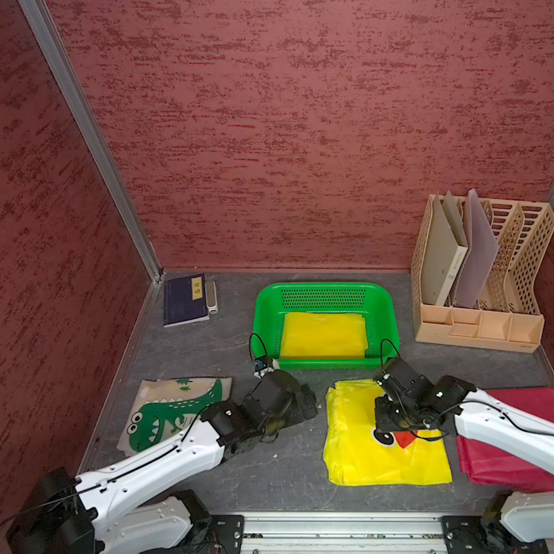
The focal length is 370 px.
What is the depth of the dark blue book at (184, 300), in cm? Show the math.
Edges: (163, 304), (205, 296)
Physical size ≈ 13.1 cm
Apparent size = √((205 − 163)² + (304 − 296)²) = 43 px
Depth = focal length × physical size / apparent size = 370 × 13.1 / 43 = 112.7 cm
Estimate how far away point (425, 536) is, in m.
0.768
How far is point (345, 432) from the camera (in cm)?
88.1
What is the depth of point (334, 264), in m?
1.254
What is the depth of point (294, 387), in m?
0.634
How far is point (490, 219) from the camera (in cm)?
99.9
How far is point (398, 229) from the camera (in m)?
1.141
